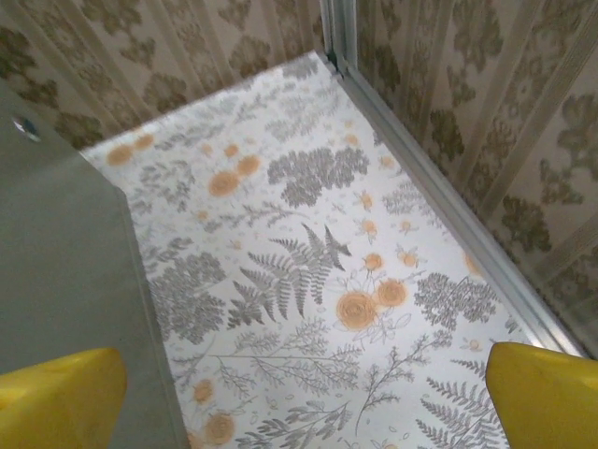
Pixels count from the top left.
Give me the range from the camera to the spot at pixel x=369, y=378. Answer: 35.0 cm.
Would you say the spot at pixel x=326, y=108 lies more than 87 cm from where the camera is? Answer: No.
closer one? the spot at pixel x=451, y=350 / the spot at pixel x=177, y=30 Answer: The spot at pixel x=451, y=350.
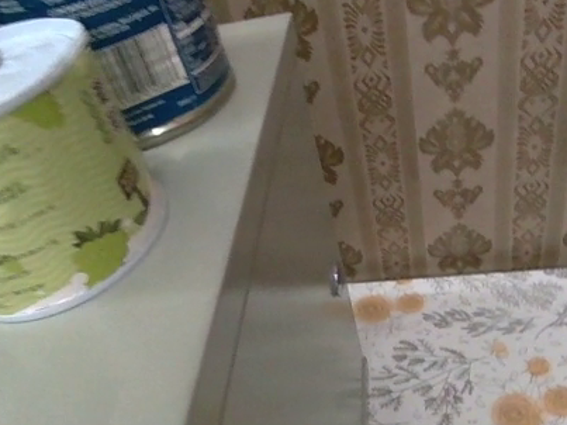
Give me the range from the camera to the spot at pixel x=17, y=400. Answer: 14.3 cm.
Would you say the spot at pixel x=125, y=372 lies more than 8.5 cm from where the camera is? Answer: Yes.
closer one? the spot at pixel x=137, y=199 / the spot at pixel x=418, y=189 Answer: The spot at pixel x=137, y=199.
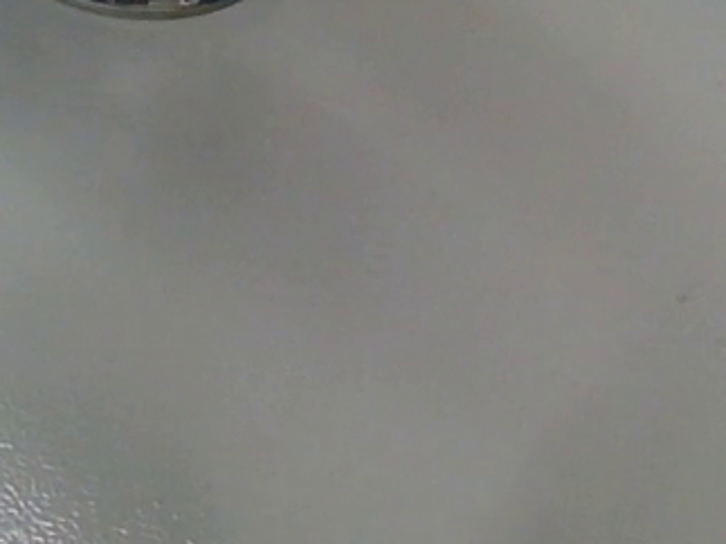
Give me the range from the camera to the spot at pixel x=434, y=174. Answer: 18.5 cm.
Would you say the spot at pixel x=425, y=129 lies more than 10 cm from where the camera is? Answer: Yes.
closer one? the spot at pixel x=475, y=171 / the spot at pixel x=268, y=372 Answer: The spot at pixel x=268, y=372.
